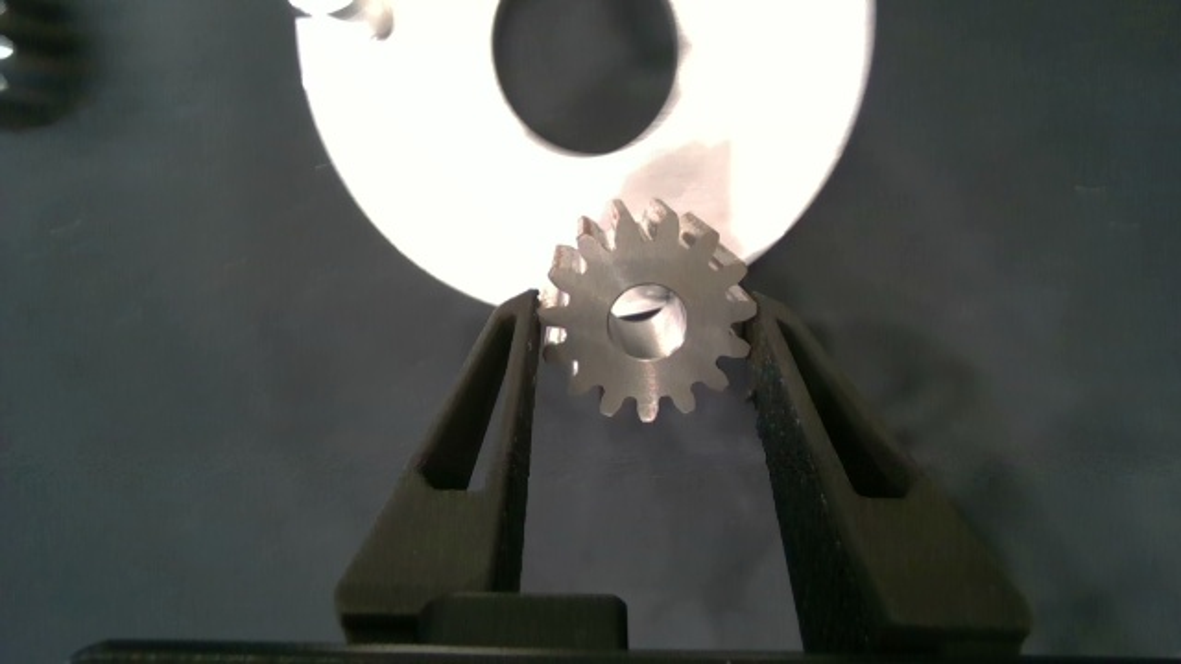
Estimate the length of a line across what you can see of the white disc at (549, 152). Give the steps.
Real size ≈ 13.1 cm
Edges: (327, 152), (840, 152)
Size in the image = 840 - 327 = 513 px
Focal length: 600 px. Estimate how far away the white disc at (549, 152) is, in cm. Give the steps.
Depth = focal length · real size / size in the image = 600 · 13.1 / 513 = 15.3 cm
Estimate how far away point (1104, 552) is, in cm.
19.9
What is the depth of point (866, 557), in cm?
6.9
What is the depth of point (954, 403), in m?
0.18
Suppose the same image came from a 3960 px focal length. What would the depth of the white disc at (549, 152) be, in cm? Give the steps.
Depth = focal length · real size / size in the image = 3960 · 13.1 / 513 = 101.1 cm
